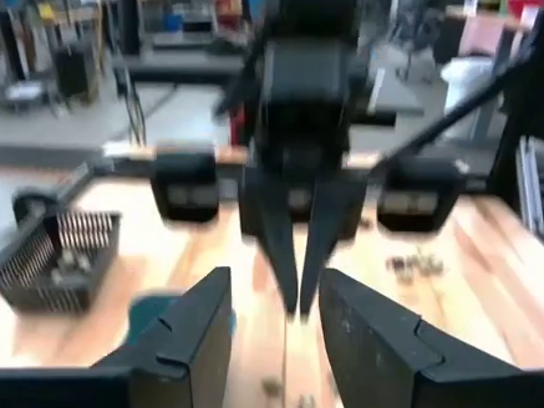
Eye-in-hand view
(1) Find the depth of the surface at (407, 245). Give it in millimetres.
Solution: It's 577 mm away.
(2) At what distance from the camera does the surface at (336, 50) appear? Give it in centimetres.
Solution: The camera is 22.2 cm from the surface at (336, 50).
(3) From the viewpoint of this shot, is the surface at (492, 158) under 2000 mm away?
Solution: Yes
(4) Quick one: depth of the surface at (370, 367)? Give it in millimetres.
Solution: It's 75 mm away.
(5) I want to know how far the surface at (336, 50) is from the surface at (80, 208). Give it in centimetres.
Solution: It comes to 54.3 cm.
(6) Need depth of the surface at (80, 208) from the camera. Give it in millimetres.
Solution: 631 mm, roughly.
